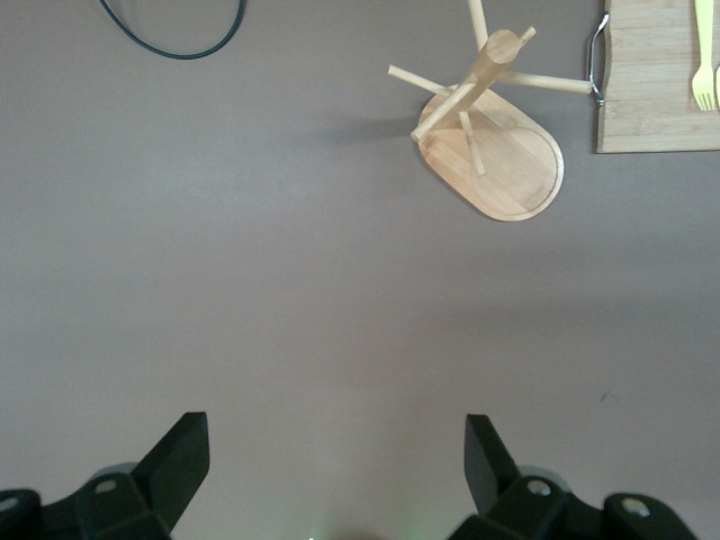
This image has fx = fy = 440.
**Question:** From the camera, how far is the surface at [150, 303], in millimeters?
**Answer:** It's roughly 663 millimeters from the lens.

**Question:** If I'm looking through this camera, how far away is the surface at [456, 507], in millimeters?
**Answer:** About 696 millimeters.

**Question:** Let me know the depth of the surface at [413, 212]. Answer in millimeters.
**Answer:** Roughly 625 millimeters from the viewpoint.

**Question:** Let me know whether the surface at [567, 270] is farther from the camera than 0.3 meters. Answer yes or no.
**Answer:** yes

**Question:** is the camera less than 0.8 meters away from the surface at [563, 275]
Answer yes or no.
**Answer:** yes

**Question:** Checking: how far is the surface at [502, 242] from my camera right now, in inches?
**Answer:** The surface at [502, 242] sits about 24.7 inches away.

